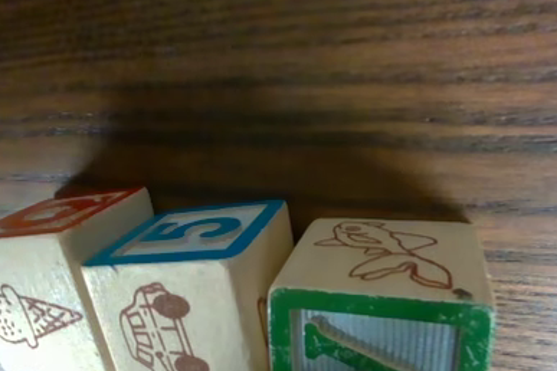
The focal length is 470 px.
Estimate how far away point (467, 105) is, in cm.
7.6
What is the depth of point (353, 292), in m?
0.06
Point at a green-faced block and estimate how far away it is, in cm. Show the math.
Pixel: (382, 317)
Edges: (270, 340), (490, 351)
Apparent size = √((490 − 270)² + (351 − 340)²) = 220 px
Physical size ≈ 2.9 cm
Depth = focal length × physical size / apparent size = 470 × 2.9 / 220 = 6.2 cm
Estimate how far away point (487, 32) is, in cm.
7.1
